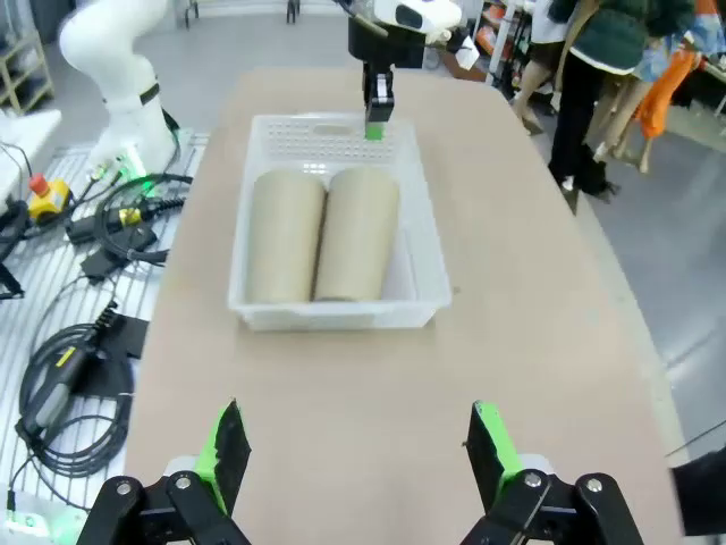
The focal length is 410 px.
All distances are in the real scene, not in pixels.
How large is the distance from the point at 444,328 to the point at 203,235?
319 millimetres

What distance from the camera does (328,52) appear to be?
105.04 inches

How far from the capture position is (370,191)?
0.43 meters

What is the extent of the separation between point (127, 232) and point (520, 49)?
8.654 ft

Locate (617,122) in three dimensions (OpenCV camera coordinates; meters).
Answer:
(1.314, -0.864, 1.743)

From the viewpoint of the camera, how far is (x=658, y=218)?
2007 millimetres

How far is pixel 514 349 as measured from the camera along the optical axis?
444 millimetres

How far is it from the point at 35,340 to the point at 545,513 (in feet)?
2.44

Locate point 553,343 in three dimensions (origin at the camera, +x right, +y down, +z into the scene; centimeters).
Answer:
(22.3, 6.5, 45.3)

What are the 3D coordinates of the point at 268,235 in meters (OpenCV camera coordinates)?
(-0.097, -0.053, 0.405)

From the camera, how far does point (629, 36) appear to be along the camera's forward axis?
3.907 ft

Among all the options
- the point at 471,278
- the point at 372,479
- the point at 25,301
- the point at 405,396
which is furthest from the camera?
the point at 25,301

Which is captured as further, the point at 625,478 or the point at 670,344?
the point at 670,344

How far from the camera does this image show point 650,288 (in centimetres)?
166.7

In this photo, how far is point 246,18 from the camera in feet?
10.16

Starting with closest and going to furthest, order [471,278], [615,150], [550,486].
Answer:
[550,486]
[471,278]
[615,150]

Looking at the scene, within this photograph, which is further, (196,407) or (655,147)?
(655,147)

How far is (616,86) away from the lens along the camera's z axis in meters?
1.62

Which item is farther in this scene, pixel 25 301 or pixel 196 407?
pixel 25 301

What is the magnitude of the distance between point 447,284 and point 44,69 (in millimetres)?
3498

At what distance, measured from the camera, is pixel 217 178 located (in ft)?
1.86

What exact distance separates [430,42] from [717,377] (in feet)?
6.59

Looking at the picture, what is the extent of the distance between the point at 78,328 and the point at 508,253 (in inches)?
25.46
